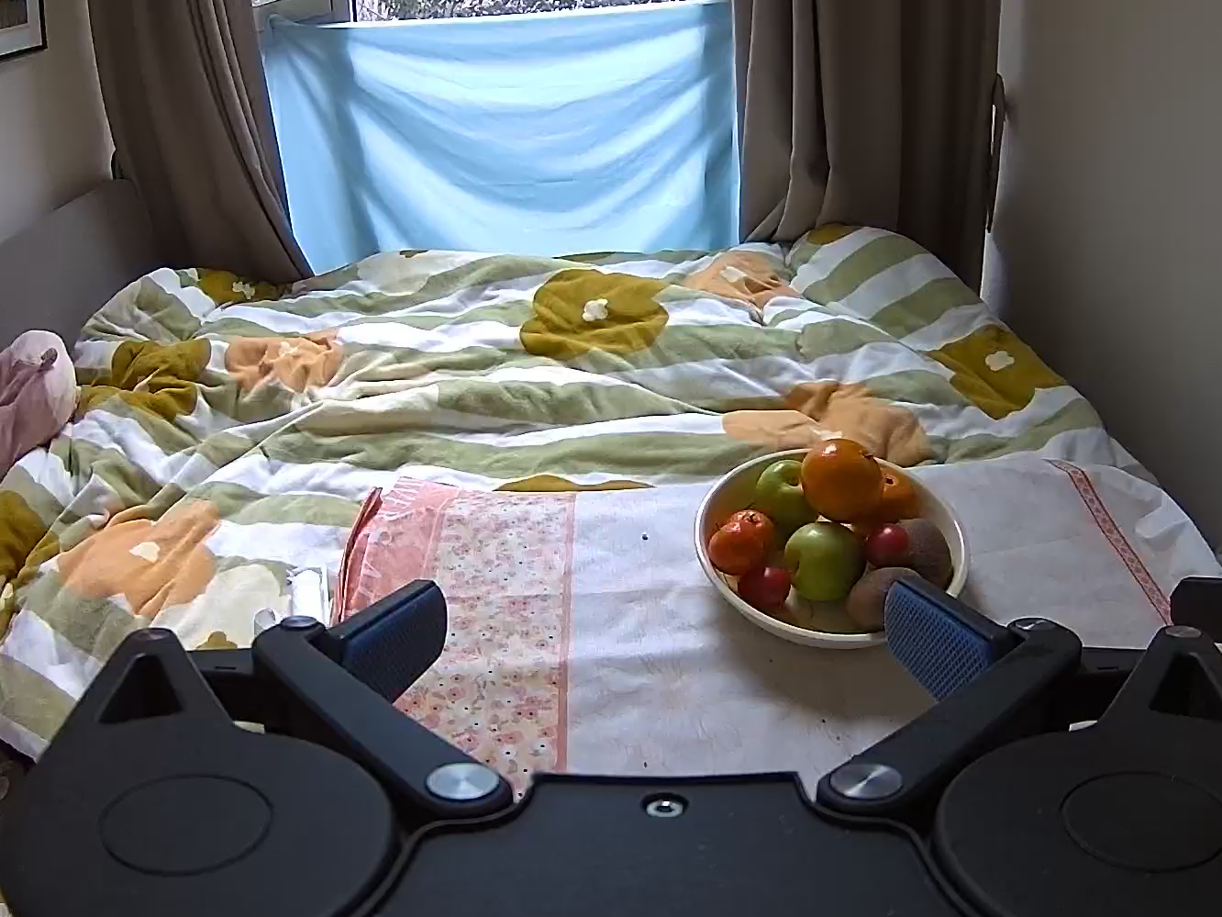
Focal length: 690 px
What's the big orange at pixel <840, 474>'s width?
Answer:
58 mm
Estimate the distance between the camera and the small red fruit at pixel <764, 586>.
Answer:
Roughly 441 mm.
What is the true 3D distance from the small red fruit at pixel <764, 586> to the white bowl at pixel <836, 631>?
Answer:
roughly 58 mm
